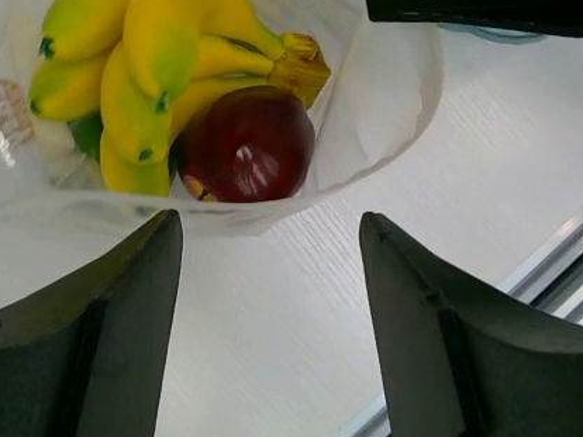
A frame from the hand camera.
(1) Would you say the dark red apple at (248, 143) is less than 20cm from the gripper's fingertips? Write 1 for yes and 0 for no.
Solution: 1
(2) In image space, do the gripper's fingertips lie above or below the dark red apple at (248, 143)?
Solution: below
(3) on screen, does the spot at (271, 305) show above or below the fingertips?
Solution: below
